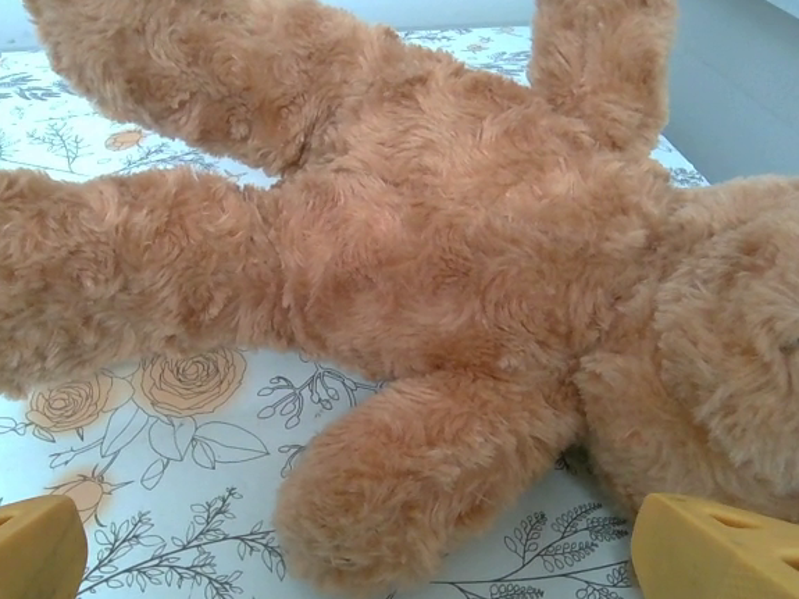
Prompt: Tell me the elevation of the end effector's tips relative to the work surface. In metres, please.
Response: 0.070

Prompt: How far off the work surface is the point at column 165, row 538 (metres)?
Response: 0.000

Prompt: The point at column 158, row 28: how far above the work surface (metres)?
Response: 0.095

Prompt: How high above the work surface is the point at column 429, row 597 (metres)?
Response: 0.000

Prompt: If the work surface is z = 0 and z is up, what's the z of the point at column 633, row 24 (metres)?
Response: 0.105

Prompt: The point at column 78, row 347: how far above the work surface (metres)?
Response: 0.038

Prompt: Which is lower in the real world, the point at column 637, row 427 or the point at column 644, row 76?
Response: point at column 637, row 427

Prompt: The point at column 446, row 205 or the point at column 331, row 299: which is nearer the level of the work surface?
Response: point at column 331, row 299

